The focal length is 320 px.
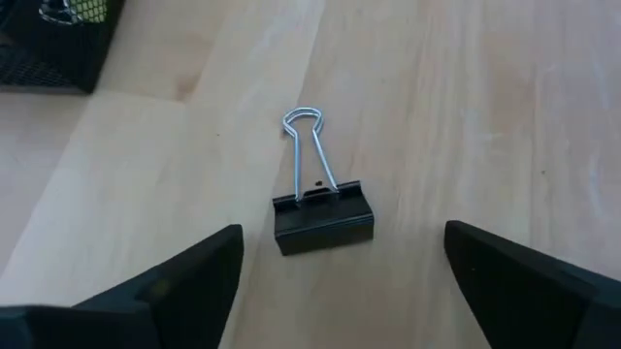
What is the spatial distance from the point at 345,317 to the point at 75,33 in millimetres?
160

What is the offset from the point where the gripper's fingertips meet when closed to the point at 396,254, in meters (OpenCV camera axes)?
(0.019, 0.008, 0.001)

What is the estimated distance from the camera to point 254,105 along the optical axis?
0.133 metres

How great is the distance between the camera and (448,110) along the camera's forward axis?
12.6cm

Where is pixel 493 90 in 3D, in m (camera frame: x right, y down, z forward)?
(0.073, -0.035, 0.127)

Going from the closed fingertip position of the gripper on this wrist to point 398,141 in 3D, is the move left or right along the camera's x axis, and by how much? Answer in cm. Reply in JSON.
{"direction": "right", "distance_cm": 2.3}

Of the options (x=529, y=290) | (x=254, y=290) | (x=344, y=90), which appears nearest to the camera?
(x=529, y=290)

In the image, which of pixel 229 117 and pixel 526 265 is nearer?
pixel 526 265

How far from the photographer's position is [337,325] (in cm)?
10.5

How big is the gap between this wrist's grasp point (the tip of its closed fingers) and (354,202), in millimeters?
12

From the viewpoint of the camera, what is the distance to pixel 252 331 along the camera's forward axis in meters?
0.107

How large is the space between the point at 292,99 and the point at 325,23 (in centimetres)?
4.2

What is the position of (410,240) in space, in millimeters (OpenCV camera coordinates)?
(35, 22, 112)

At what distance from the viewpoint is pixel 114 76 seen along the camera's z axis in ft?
0.473

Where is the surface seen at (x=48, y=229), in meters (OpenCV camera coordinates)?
(-0.105, 0.020, 0.124)

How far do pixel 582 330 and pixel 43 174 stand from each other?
0.182 m

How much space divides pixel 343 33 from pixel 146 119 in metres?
0.095

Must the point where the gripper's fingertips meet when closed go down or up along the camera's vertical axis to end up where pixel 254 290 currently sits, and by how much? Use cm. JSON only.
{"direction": "down", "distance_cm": 2.1}

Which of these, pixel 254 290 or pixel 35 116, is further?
pixel 35 116

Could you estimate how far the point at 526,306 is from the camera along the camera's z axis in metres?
0.070

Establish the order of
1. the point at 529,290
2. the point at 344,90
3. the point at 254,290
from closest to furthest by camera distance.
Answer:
the point at 529,290 < the point at 254,290 < the point at 344,90

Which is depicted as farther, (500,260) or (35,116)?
(35,116)

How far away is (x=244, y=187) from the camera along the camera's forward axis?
123mm

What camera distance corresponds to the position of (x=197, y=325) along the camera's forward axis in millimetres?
73

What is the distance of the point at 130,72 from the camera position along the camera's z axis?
0.144m

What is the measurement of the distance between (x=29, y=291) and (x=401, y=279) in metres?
0.137

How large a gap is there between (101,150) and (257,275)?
0.285 feet
